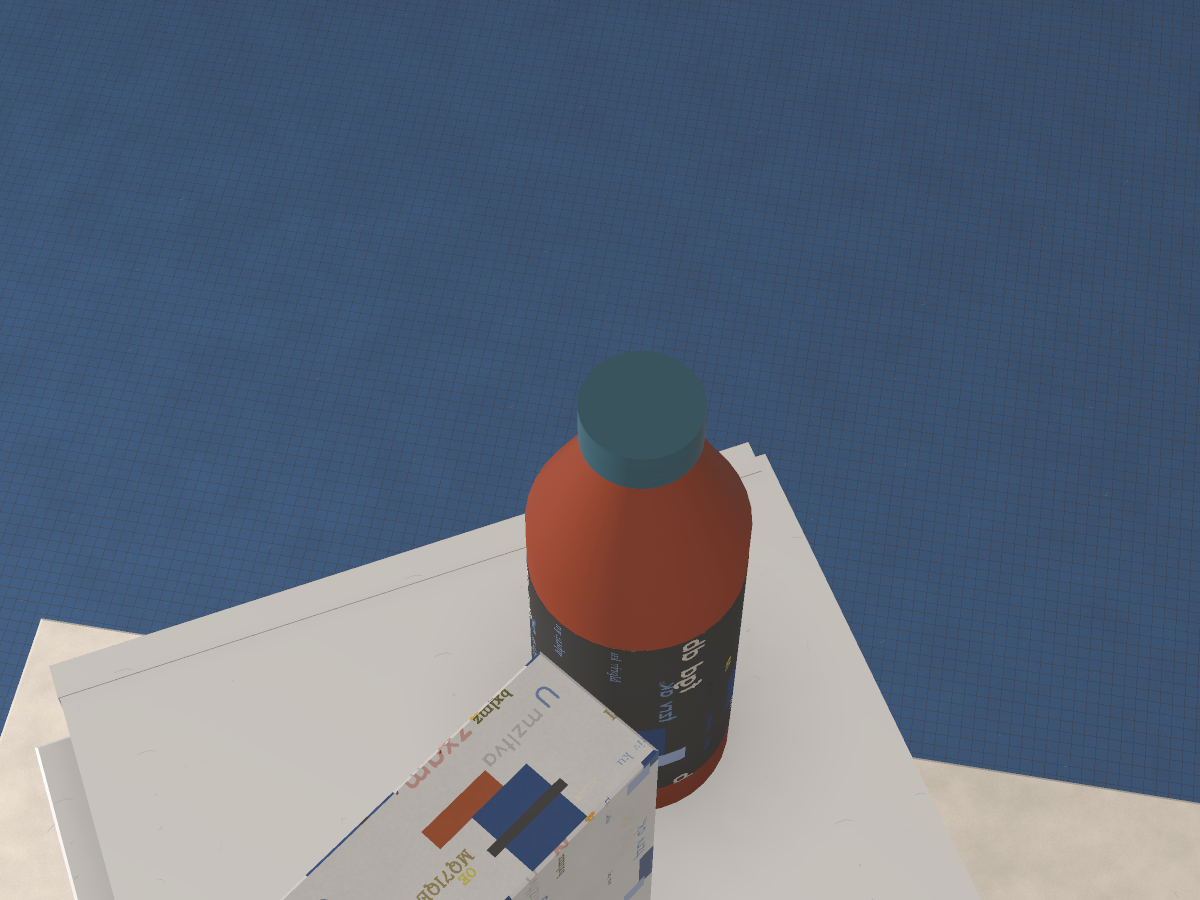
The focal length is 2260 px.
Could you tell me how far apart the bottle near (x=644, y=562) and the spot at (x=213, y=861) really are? roughly 0.18m
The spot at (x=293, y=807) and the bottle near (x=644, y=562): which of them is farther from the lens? the spot at (x=293, y=807)
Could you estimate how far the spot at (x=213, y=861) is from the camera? roughly 0.64m
